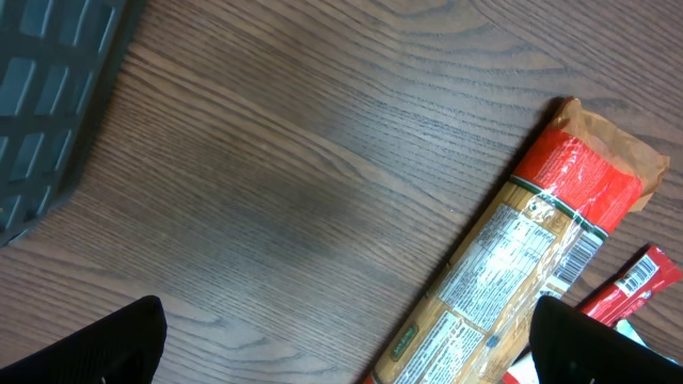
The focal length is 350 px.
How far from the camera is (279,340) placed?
277 millimetres

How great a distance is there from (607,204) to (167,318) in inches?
13.08

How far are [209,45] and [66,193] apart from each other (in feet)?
0.474

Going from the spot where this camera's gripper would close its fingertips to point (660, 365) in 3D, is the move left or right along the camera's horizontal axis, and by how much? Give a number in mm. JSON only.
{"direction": "right", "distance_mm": 57}

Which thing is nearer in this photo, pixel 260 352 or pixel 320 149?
pixel 320 149

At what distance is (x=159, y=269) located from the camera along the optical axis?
26.2cm

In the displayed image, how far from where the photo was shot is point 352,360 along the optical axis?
0.925 feet

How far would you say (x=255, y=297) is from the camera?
0.882 feet

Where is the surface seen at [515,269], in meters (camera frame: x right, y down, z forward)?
(0.117, 0.052, 0.234)

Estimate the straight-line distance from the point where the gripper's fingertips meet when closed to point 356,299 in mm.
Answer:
183

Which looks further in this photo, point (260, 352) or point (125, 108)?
point (260, 352)

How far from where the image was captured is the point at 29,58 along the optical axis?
146mm

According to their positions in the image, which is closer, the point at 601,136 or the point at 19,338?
the point at 601,136

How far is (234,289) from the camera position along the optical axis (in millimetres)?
267

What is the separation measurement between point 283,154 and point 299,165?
0.014 metres

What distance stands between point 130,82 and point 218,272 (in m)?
0.148

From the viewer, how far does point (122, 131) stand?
0.241m

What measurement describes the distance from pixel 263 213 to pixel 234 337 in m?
0.106

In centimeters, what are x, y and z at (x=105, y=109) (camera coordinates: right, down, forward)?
(-16.3, -5.8, 23.5)

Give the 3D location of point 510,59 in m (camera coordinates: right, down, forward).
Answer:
(0.117, -0.093, 0.239)

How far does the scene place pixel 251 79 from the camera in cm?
23.7

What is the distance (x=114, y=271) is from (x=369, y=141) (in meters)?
0.216

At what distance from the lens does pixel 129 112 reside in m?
0.239

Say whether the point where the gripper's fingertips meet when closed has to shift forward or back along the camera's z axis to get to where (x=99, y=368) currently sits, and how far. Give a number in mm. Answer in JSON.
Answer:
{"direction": "back", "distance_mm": 23}

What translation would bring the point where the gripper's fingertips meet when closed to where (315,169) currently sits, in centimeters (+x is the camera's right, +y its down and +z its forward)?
(-1.9, -5.1, 15.5)
